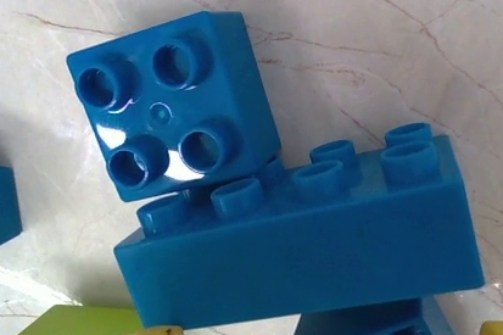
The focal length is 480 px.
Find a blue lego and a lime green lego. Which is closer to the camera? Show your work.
Blue lego: pixel (173, 96), depth ≈ 9.0 cm
Lime green lego: pixel (67, 328), depth ≈ 11.7 cm
Depths: 9.0 < 11.7
Closer: blue lego
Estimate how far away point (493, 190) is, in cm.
10.4
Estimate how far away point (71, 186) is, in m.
0.122
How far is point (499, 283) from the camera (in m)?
0.110
